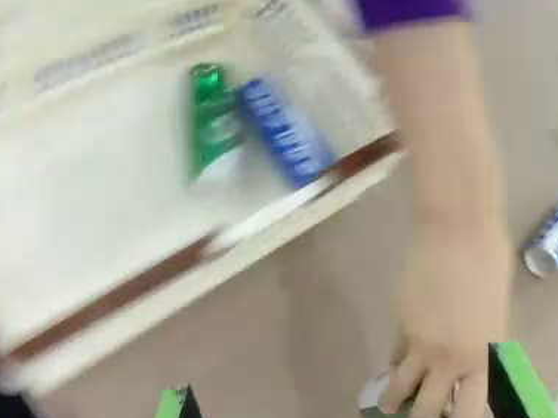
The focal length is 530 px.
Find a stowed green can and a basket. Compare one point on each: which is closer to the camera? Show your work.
Stowed green can: pixel (218, 129), depth ≈ 50.3 cm
Basket: pixel (30, 89), depth ≈ 43.9 cm
Depths: 43.9 < 50.3
Answer: basket
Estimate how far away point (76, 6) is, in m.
0.382
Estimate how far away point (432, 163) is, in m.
0.354
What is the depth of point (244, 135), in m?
0.540
